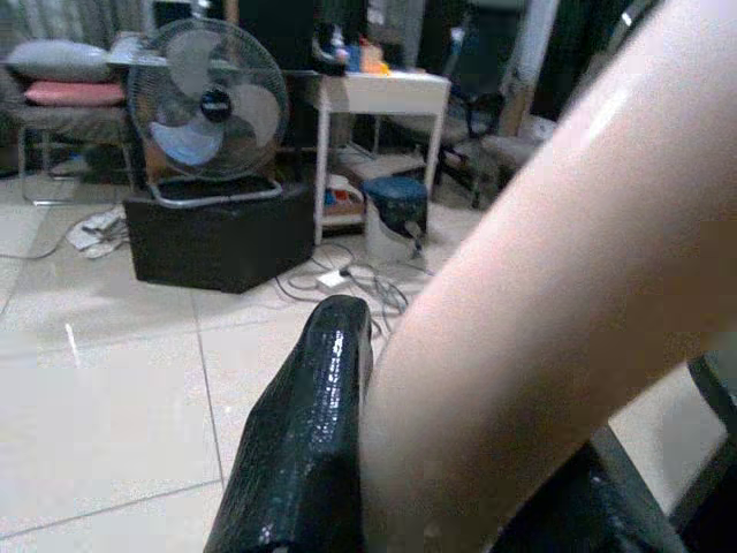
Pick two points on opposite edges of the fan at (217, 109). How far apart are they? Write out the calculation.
Physical span: about 39.8 cm
Opposite edges: (132, 119), (287, 101)
Apparent span = sqrt((287 - 132)^2 + (119 - 101)^2) = 156 px
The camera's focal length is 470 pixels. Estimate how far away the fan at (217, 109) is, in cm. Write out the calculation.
Depth = focal length * physical span / apparent span = 470 * 39.8 / 156 = 119.9 cm
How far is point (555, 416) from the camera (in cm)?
6.0
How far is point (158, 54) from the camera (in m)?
1.135
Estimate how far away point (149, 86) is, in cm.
115.8
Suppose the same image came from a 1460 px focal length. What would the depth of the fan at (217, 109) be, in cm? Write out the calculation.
Depth = focal length * physical span / apparent span = 1460 * 39.8 / 156 = 372.5 cm
